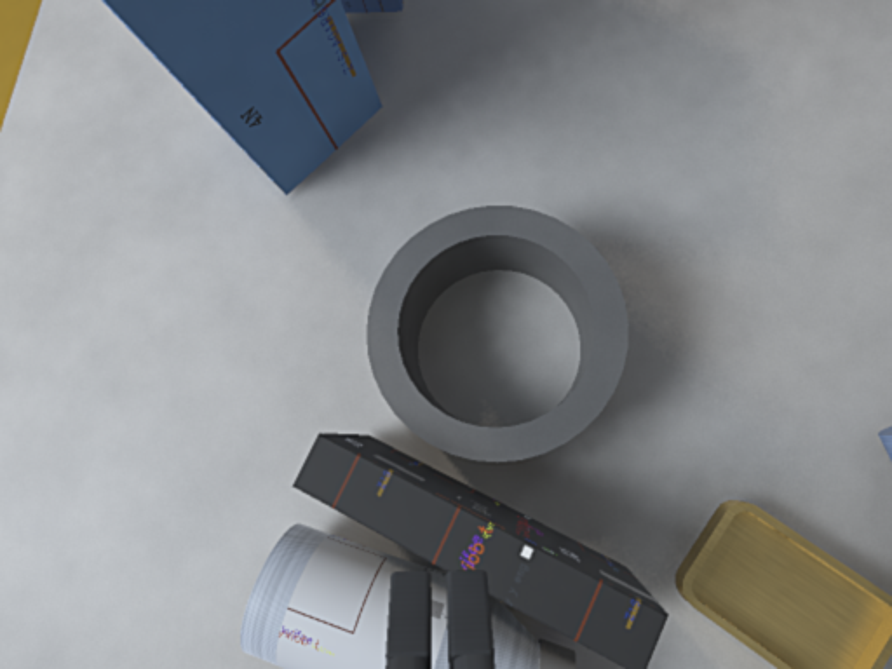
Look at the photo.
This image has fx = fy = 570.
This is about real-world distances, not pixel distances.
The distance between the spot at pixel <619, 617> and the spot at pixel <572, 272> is 0.121 metres.
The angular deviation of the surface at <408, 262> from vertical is 90 deg.
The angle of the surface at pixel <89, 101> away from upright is 90 deg.
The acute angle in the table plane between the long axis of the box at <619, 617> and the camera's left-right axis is 26 deg.
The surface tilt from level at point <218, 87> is 90 deg.
